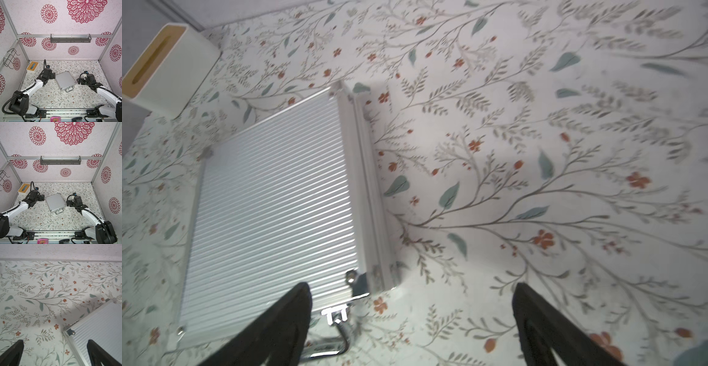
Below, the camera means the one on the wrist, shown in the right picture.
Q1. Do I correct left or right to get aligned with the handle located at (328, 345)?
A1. Left

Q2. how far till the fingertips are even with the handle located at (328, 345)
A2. 5 cm

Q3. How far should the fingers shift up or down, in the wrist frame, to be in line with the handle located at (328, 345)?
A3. 14 cm down

